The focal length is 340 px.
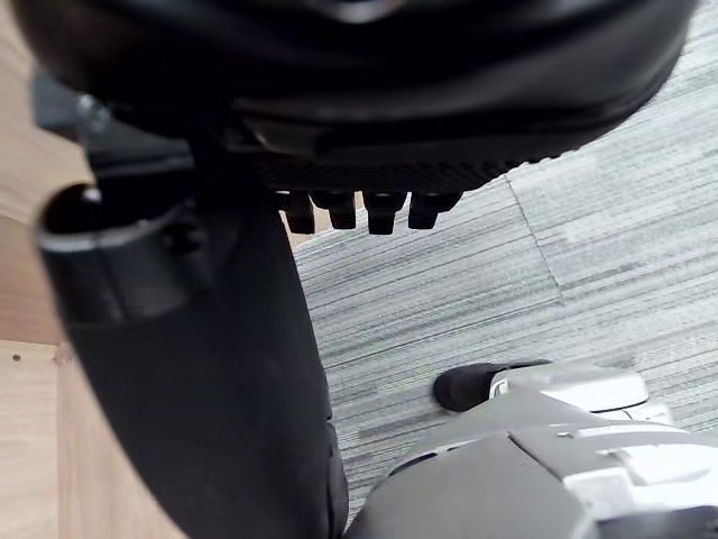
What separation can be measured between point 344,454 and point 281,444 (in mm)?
559

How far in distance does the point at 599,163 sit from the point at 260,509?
69.6cm

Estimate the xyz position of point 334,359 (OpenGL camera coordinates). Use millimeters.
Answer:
(-55, -156, -607)

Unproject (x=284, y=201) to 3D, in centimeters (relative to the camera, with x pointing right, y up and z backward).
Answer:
(-2.5, 2.2, -10.3)

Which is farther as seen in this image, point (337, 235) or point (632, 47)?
point (337, 235)

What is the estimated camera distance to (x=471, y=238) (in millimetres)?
600

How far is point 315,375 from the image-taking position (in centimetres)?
8.4

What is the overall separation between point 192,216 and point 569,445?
0.120 metres

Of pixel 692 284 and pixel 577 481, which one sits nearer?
pixel 577 481

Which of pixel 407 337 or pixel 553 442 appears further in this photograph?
pixel 407 337

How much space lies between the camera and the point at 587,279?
1.748ft

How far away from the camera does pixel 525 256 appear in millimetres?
567

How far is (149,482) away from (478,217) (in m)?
0.613

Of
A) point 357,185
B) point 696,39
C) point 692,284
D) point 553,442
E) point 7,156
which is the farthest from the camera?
point 696,39

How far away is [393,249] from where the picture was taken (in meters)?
0.634

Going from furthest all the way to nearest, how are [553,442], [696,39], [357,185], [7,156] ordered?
1. [696,39]
2. [7,156]
3. [553,442]
4. [357,185]

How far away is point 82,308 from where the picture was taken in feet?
0.151

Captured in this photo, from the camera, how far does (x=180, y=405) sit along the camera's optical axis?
0.181ft

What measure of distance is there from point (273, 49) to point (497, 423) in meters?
0.117

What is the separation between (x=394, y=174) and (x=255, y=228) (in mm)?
32

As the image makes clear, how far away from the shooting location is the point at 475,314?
1.855 ft

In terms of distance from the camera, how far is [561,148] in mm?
61

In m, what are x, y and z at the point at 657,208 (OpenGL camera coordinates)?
(0.462, 0.102, -0.530)
